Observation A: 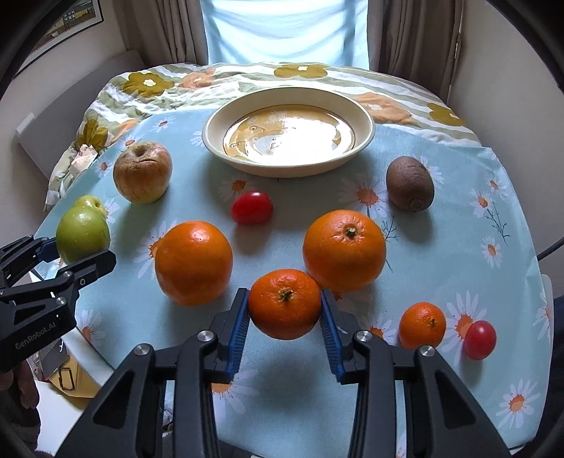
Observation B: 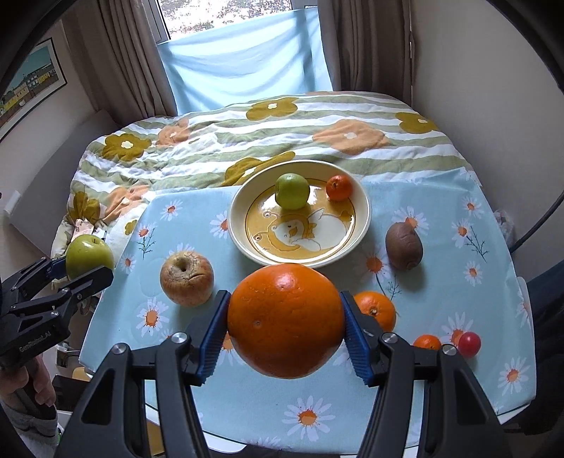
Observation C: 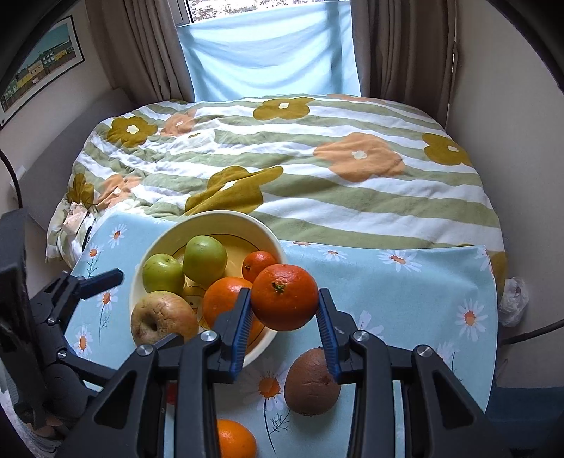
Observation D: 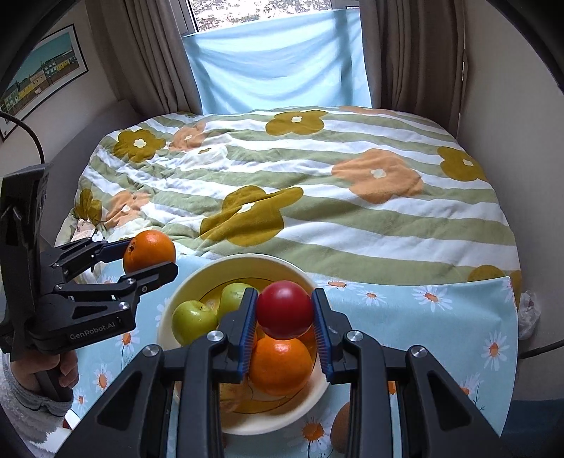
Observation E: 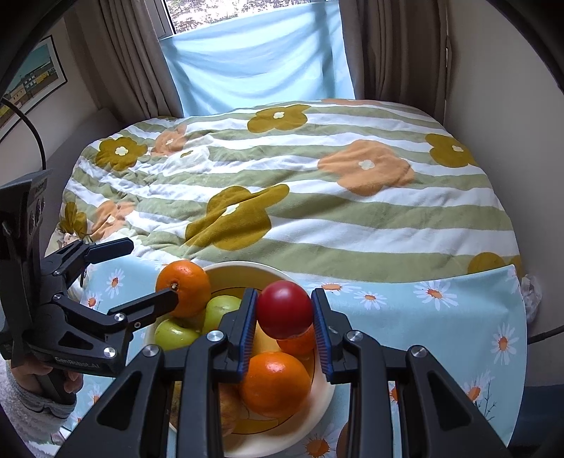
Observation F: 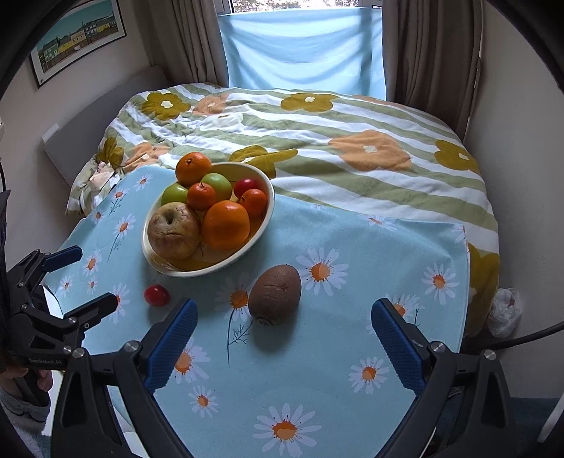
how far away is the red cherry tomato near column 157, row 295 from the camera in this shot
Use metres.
0.223 m
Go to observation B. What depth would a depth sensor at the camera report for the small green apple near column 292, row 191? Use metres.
0.294 m
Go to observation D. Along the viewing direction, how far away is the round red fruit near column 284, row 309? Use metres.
0.107 m
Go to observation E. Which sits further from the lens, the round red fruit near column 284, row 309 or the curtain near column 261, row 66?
the curtain
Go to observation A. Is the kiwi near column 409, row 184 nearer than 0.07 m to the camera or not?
no
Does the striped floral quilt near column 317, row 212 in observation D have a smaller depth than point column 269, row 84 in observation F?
yes
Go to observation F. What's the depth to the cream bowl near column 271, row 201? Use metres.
0.264 m
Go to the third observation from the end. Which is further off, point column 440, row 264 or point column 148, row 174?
point column 148, row 174
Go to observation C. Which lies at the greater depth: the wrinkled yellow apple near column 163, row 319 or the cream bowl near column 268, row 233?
the cream bowl
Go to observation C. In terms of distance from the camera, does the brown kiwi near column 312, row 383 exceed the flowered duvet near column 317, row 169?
no
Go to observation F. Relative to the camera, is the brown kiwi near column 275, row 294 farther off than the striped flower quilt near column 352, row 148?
no
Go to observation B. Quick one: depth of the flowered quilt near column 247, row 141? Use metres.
0.832 m
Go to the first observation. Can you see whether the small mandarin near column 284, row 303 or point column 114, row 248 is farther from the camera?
point column 114, row 248
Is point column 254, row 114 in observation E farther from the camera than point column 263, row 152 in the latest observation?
yes
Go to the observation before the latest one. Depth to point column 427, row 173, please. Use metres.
0.527 m
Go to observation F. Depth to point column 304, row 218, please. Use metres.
0.291 m
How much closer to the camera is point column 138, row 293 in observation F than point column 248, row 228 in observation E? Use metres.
0.264 m
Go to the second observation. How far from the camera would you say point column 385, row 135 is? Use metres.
0.709 m
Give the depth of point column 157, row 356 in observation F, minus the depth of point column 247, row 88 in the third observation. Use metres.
-1.112 m
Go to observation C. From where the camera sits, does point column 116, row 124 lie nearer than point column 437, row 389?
no
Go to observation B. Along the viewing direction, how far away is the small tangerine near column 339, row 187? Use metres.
0.298 m
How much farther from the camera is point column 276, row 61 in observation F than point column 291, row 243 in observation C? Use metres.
0.816 m
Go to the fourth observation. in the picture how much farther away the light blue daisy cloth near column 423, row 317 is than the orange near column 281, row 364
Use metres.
0.046 m
